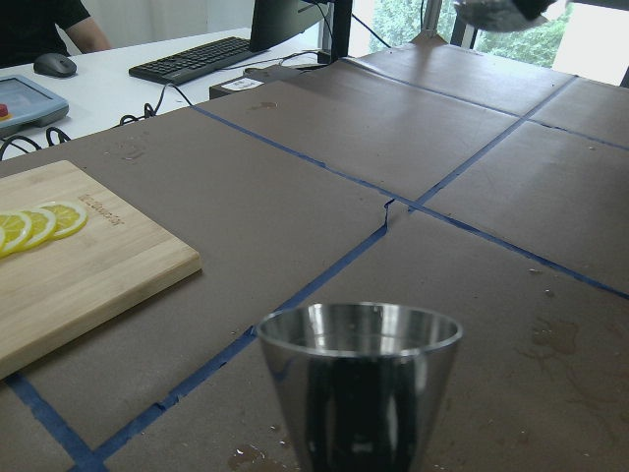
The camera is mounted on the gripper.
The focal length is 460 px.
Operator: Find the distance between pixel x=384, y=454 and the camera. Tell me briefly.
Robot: From the lens, pixel x=384, y=454 is about 10 cm away.
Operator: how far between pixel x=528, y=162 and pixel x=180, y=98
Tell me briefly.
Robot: The Euclidean distance from pixel x=528, y=162 to pixel x=180, y=98 measures 73 cm.
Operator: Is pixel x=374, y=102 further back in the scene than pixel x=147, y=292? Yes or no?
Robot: Yes.
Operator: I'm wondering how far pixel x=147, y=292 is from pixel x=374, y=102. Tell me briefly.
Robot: The vector from pixel x=374, y=102 to pixel x=147, y=292 has a length of 56 cm.
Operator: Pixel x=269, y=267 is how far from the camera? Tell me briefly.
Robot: From the lens, pixel x=269, y=267 is about 41 cm away.
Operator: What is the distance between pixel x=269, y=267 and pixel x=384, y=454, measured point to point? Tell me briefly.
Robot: The distance of pixel x=269, y=267 from pixel x=384, y=454 is about 32 cm.
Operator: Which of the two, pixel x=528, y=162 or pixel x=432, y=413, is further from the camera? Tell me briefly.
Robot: Out of pixel x=528, y=162 and pixel x=432, y=413, the one further from the camera is pixel x=528, y=162.
